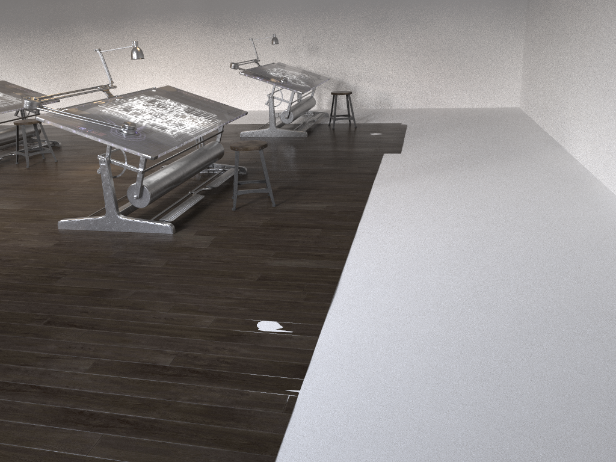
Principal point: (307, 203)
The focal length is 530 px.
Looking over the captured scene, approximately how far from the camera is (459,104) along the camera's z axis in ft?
30.7

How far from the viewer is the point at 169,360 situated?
243 centimetres

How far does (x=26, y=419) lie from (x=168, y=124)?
9.04ft

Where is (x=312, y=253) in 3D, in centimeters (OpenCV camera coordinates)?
(3, 33, 352)

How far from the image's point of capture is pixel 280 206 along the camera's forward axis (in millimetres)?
4498

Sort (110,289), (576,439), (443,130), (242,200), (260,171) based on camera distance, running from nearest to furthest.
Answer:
(576,439)
(110,289)
(242,200)
(260,171)
(443,130)

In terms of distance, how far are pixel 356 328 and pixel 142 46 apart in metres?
9.11

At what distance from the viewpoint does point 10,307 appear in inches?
117

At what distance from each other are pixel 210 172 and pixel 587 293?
3.88 meters

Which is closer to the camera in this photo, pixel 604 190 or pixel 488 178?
pixel 604 190

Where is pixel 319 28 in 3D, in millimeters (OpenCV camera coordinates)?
(208, -3096, 9448)

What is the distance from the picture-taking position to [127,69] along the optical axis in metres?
10.5

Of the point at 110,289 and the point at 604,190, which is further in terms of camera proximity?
the point at 604,190

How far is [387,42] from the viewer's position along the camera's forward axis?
30.4 feet

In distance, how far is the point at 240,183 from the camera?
15.5 ft

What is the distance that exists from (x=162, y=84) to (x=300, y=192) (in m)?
6.58

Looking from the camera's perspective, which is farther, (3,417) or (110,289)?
(110,289)

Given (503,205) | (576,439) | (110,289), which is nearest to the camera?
(576,439)

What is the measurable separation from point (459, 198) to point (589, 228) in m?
1.05

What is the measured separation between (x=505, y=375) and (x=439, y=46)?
7.83 m

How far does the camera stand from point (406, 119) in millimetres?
8450

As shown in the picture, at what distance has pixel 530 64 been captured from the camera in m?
8.26

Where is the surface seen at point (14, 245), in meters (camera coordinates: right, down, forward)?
(-2.15, 0.31, 3.90)
